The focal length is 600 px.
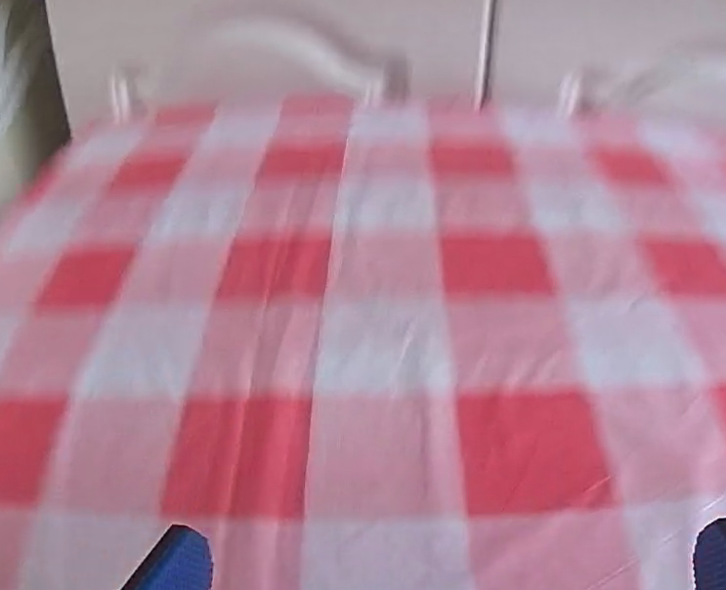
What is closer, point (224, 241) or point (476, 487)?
point (476, 487)

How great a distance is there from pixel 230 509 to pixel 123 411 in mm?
71

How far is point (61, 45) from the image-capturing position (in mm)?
485

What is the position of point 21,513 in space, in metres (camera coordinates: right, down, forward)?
(-0.139, 0.080, 0.200)

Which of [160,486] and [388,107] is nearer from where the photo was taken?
[160,486]

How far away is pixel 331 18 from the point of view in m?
0.45

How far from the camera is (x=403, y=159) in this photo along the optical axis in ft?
1.27

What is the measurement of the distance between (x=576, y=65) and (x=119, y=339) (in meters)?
0.39

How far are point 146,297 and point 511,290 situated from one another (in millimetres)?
182

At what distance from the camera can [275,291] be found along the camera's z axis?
290 millimetres

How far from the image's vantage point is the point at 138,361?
258mm

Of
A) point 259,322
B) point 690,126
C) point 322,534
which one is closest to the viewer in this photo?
point 322,534

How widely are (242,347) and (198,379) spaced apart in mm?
25

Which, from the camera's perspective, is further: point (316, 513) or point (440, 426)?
point (440, 426)

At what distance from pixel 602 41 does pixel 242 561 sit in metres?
0.44

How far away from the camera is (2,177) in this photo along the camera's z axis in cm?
55.4

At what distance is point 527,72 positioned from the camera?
0.45m

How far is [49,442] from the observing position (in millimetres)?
226

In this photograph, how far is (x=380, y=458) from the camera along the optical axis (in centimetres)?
21.3

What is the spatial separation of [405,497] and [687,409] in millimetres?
124

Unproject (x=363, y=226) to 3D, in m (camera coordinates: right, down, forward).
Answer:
(0.000, -0.038, 0.329)

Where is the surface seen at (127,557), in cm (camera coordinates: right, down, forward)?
(-8.6, 8.8, 18.6)

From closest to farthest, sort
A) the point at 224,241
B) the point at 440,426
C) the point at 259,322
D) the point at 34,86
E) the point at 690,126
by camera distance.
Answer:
the point at 440,426
the point at 259,322
the point at 224,241
the point at 690,126
the point at 34,86
